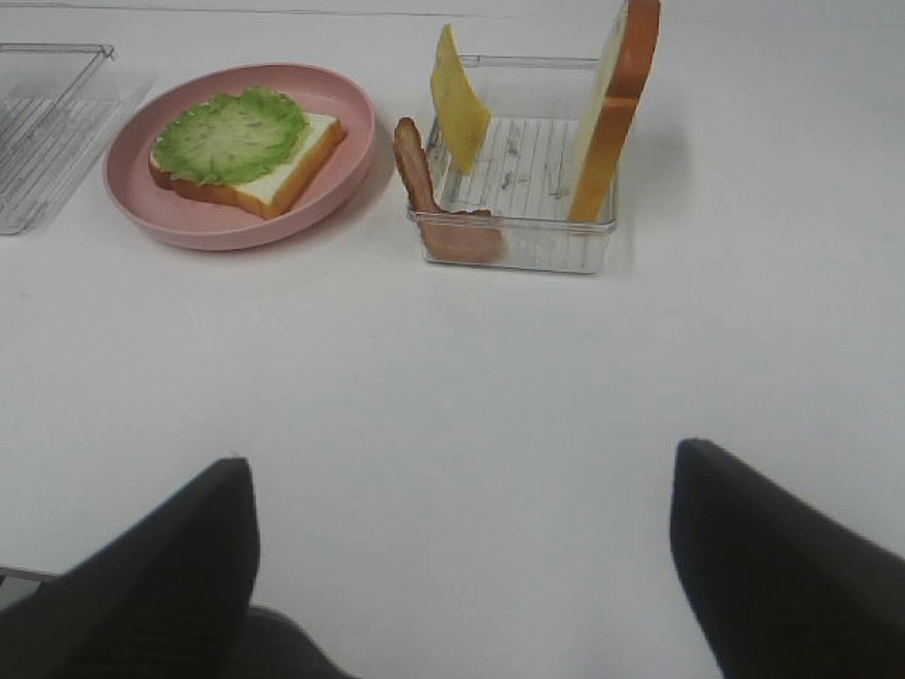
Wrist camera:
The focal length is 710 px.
Projected onto the approach axis, the distance from the fingertips to the slice located at (629, 45) comes to 0.33 m.
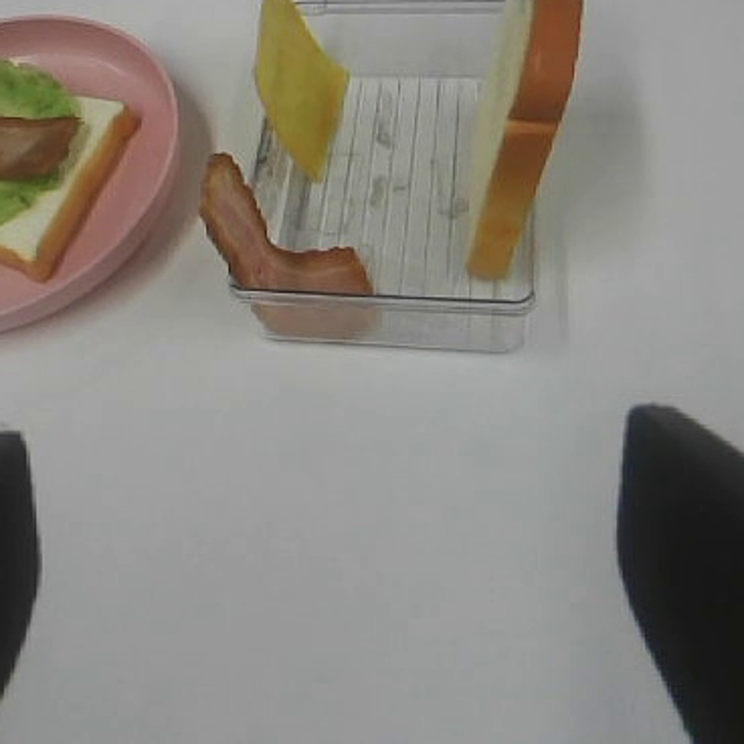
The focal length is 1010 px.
Projected onto the approach axis, the distance from the fingertips to the slice located at (538, 41) comes to 0.29 m.
